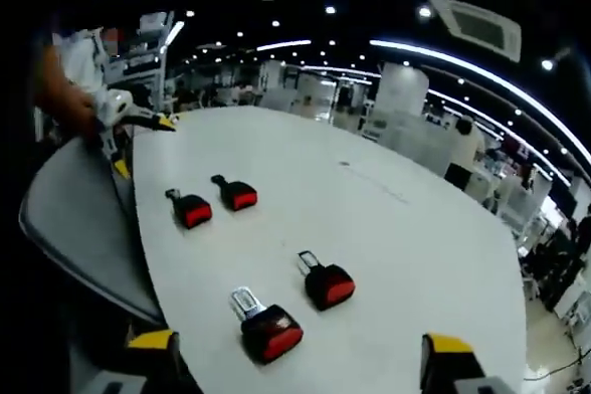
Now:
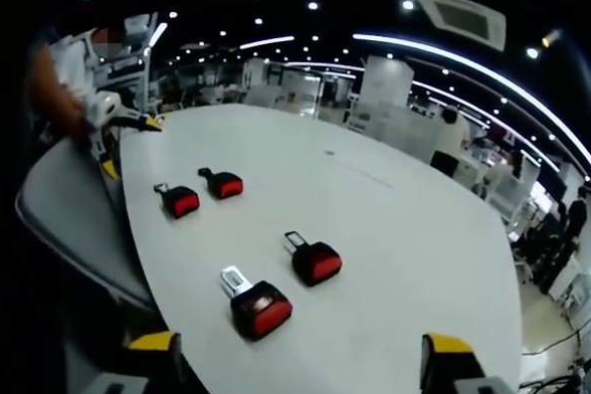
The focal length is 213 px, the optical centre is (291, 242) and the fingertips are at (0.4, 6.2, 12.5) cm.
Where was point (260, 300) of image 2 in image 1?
[272, 324]
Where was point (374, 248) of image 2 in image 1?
[387, 269]
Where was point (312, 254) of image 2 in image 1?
[325, 277]
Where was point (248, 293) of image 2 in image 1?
[260, 316]
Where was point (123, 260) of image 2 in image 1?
[130, 269]
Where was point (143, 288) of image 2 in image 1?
[151, 302]
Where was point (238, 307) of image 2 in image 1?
[249, 330]
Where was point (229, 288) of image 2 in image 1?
[241, 310]
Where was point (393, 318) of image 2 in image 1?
[404, 342]
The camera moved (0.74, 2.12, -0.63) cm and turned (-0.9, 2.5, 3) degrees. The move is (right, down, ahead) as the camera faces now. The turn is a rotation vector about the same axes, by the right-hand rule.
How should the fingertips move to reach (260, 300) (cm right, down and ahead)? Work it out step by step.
Same point in image 1: (272, 324)
Lens distortion: too large to triangulate
Depth ≈ 19.9 cm
Right of the camera = (x − centre x) × depth ÷ focal length = (260 − 291) × 19.9 ÷ 213 = -2.9 cm
Down from the camera = (y − centre y) × depth ÷ focal length = (300 − 242) × 19.9 ÷ 213 = 5.4 cm
From the fingertips = (right, down, depth) − fingertips = (-2.9, 5.4, 19.9) − (0.4, 6.2, 12.5) = (-3.3, -0.8, 7.4) cm
Between the fingers? no
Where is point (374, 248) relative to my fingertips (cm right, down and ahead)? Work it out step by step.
Same point in image 1: (387, 269)
Lens distortion: too large to triangulate
Depth ≈ 32.0 cm
Right of the camera ≈ 13.2 cm
Down from the camera ≈ 1.0 cm
From the fingertips = (right, down, depth) − fingertips = (13.2, 1.0, 32.0) − (0.4, 6.2, 12.5) = (12.8, -5.2, 19.5) cm
Between the fingers? no
